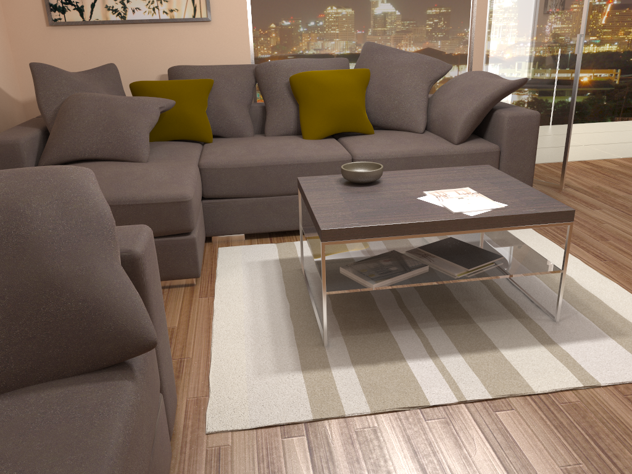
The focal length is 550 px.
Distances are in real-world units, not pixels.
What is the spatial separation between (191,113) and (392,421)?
284cm

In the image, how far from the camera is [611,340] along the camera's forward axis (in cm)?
239

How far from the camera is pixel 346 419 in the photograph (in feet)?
6.49

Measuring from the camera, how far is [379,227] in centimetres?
225

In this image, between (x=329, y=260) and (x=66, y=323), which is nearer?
(x=66, y=323)

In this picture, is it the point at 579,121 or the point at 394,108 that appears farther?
the point at 579,121

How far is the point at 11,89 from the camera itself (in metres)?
4.30

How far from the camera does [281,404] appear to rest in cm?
205

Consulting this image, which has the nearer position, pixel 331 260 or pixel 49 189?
pixel 49 189

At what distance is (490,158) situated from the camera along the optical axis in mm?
3710

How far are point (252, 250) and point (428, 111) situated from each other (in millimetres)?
1681

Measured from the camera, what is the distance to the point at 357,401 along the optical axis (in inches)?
81.0

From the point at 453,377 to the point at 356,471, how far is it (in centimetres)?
63

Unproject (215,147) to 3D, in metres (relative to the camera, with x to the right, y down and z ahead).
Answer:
(-0.70, -0.62, 3.83)

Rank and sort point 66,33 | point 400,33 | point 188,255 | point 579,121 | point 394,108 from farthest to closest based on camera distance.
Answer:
point 579,121 → point 400,33 → point 66,33 → point 394,108 → point 188,255

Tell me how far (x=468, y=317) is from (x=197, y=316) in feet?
4.33

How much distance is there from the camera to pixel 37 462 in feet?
3.43

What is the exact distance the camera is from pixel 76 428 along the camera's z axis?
114cm

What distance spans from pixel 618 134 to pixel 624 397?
5530 mm

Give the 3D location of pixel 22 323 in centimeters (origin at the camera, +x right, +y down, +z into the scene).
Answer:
(-68, 20, 126)

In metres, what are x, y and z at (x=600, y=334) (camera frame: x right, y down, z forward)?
(1.27, 0.43, 2.44)

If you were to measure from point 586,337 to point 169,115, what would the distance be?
120 inches

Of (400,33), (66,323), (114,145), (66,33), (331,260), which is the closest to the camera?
(66,323)
